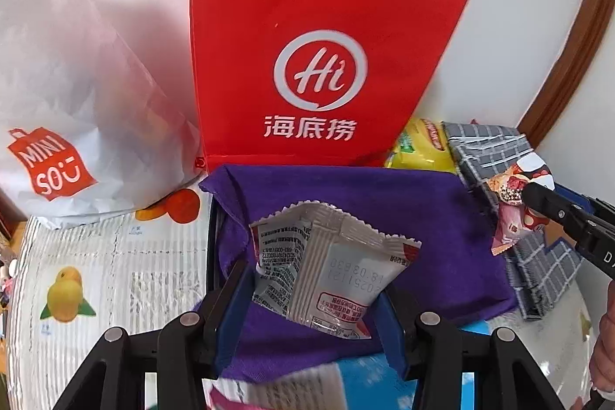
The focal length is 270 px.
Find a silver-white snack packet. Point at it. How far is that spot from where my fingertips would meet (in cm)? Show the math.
Where the fingertips would meet: at (308, 268), depth ≈ 13.1 cm
Silver-white snack packet: at (324, 264), depth ≈ 9.7 cm
Forward = object depth − fingertip depth = 9.7 − 13.1 = -3.4 cm
Right of the fingertips ≈ 0.6 cm
Down from the fingertips ≈ -1.0 cm
Total distance = √(forward² + right² + down²) = √((-3.4)² + 0.6² + (-1.0)²) = 3.6 cm
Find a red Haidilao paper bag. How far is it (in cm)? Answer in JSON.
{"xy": [317, 47], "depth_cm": 20.1}
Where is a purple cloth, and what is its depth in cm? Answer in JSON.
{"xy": [456, 278], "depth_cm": 28.3}
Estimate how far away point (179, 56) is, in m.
0.267
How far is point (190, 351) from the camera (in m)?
0.061
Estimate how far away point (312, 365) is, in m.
0.184
